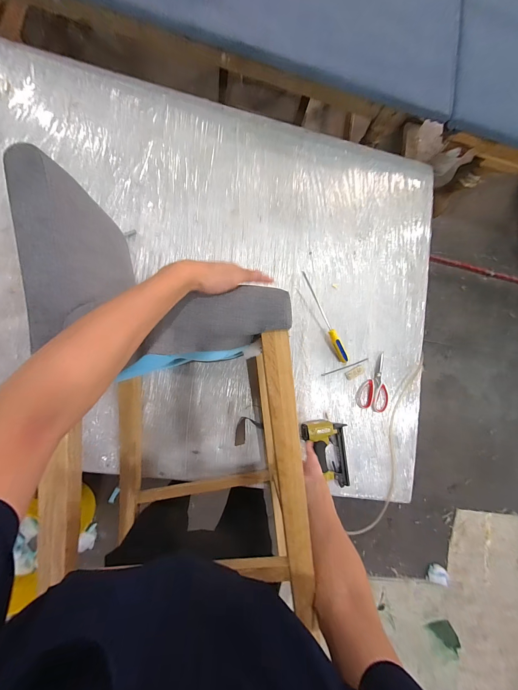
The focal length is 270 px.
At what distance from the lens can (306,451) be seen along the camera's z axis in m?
0.748

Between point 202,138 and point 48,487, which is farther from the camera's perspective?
point 202,138

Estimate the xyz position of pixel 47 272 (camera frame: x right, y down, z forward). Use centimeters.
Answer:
(-35.0, -12.0, 44.7)

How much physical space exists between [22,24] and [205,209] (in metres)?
1.592

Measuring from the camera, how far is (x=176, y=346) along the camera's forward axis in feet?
1.328

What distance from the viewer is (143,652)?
0.196 m

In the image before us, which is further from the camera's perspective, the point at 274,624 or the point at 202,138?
the point at 202,138

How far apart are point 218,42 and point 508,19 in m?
1.404

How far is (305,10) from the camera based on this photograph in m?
0.863

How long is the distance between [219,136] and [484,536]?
2327 mm

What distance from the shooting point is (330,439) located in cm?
83.3

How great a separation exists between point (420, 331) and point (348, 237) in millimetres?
408

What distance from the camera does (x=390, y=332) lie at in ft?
2.999

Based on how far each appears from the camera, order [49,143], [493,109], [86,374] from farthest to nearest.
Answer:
[493,109]
[49,143]
[86,374]

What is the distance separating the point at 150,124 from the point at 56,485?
1.012m

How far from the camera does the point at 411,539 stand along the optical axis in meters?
1.494

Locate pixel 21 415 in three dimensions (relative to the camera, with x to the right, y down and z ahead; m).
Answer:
(-0.206, 0.061, 0.234)

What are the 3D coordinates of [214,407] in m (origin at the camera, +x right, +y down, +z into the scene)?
(-0.130, 0.181, 0.788)

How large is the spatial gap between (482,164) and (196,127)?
1160mm

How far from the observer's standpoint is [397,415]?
2.888ft

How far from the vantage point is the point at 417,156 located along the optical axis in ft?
5.890

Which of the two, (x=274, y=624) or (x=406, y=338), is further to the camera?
(x=406, y=338)

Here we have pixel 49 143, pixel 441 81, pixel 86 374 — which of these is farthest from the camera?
pixel 441 81
